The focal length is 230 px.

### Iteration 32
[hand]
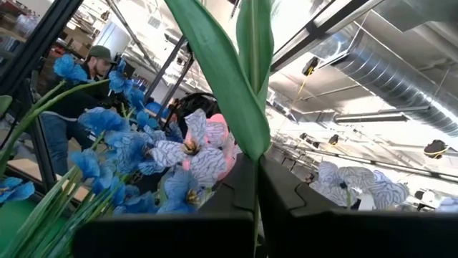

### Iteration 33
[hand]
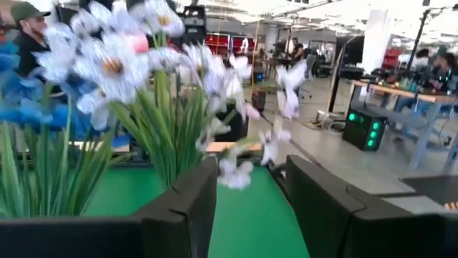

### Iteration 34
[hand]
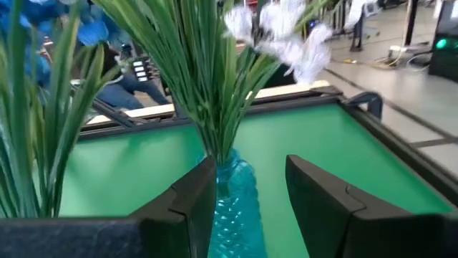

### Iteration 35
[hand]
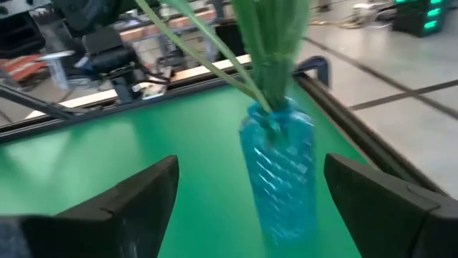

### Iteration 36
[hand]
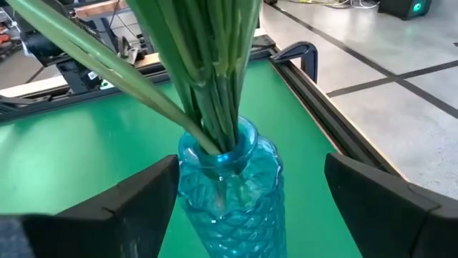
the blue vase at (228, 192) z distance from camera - 0.1 m.
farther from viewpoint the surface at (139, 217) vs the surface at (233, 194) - The surface at (233, 194).
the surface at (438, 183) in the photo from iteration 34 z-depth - 0.3 m.
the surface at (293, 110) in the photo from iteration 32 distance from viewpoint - 5.3 m.
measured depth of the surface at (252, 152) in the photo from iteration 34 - 0.4 m.
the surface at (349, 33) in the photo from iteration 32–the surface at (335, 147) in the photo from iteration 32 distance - 3.2 m.
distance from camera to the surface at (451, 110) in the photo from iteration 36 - 1.3 m.
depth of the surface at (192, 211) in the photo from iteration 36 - 0.1 m.
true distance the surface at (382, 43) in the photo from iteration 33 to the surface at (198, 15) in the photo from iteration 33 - 4.2 m.
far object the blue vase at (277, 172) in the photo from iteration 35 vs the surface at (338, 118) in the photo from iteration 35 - The surface at (338, 118) in the photo from iteration 35.
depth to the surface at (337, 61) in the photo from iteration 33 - 3.6 m.
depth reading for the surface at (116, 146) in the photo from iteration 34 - 0.5 m.
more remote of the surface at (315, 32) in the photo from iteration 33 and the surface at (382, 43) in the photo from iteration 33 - The surface at (315, 32) in the photo from iteration 33.
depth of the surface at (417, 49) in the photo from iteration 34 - 3.0 m.
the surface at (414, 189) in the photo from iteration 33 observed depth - 2.2 m.
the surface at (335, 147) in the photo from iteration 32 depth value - 5.0 m.
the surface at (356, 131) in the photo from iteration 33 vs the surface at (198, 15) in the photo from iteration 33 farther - The surface at (356, 131) in the photo from iteration 33.
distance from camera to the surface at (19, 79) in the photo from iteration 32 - 0.5 m.
